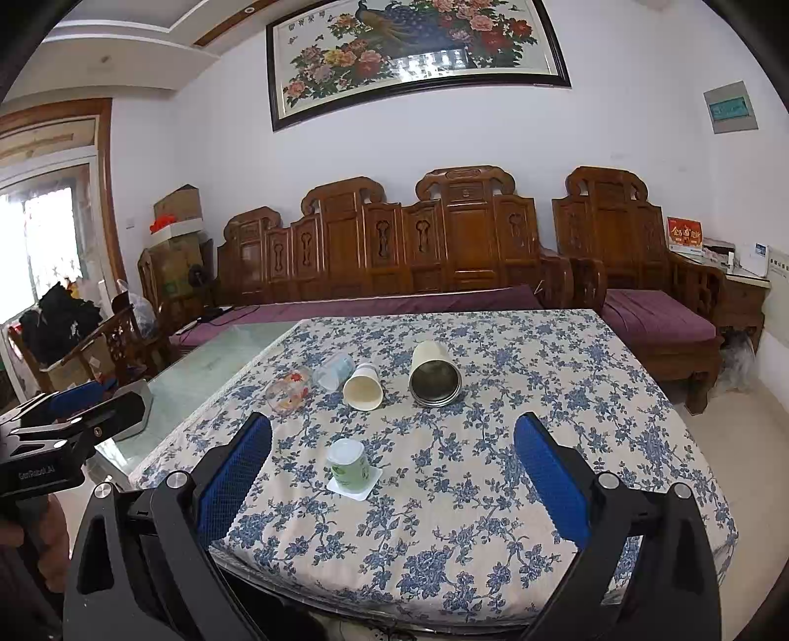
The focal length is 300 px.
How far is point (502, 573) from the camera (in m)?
0.226
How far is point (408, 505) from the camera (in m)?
0.335
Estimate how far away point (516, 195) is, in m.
1.346
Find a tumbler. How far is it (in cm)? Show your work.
Position in the image: (434, 376)
Endpoints: (408, 387), (453, 363)
Span in the image = √((453 − 408)² + (387 − 363)²) = 51 px
Physical span ≈ 9.3 cm
Distance from the camera = focal length × physical span ÷ span in the image = 300 × 9.3 ÷ 51 = 54.7 cm
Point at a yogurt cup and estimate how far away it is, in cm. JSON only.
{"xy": [350, 462], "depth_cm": 34.4}
